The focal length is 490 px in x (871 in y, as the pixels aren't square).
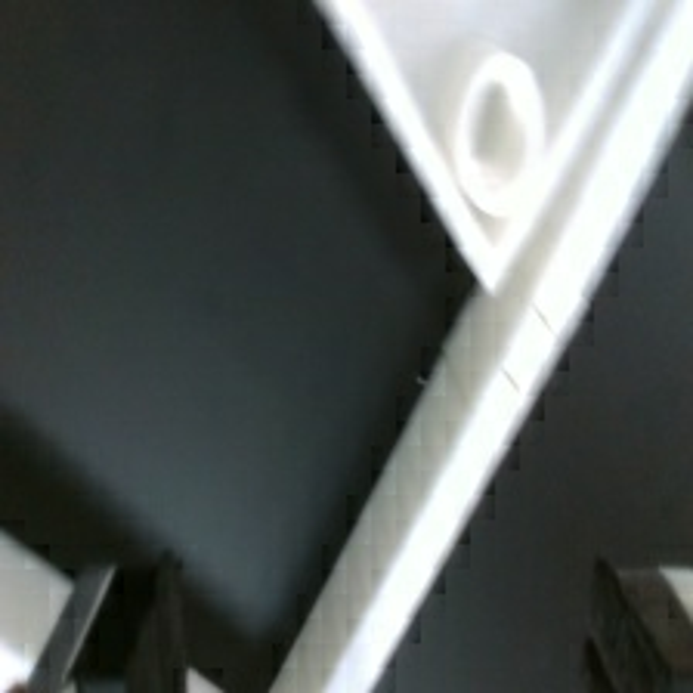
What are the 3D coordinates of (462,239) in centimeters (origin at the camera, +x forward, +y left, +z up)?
(20.3, -4.6, 2.4)

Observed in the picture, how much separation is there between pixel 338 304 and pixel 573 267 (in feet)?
0.331

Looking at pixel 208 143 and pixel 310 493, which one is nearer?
pixel 208 143

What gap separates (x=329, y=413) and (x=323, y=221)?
0.053m

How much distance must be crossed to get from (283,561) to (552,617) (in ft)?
0.569

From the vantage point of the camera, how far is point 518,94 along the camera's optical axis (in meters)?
0.195

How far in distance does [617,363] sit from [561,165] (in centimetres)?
9.9

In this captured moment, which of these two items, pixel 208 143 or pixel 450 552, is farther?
pixel 450 552

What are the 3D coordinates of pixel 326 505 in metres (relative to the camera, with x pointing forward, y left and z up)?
(0.243, 0.012, -0.046)

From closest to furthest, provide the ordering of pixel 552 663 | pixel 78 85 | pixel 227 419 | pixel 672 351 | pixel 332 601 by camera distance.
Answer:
pixel 78 85 → pixel 227 419 → pixel 332 601 → pixel 672 351 → pixel 552 663

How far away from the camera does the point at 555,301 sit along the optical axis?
209mm

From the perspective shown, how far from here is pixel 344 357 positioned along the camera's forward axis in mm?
226

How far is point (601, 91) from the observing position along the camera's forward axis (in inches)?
7.77

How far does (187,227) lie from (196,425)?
51mm

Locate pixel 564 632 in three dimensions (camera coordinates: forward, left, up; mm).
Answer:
(311, -135, -104)

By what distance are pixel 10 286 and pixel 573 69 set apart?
0.734 ft

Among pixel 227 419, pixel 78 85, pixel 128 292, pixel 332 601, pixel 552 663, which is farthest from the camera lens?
pixel 552 663

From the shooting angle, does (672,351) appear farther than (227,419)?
Yes

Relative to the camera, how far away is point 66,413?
7.83 inches

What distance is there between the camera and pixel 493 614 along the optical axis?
29.1cm

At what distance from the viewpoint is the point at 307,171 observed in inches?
7.89

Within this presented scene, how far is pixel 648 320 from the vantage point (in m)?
0.265

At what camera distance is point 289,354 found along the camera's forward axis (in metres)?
0.218
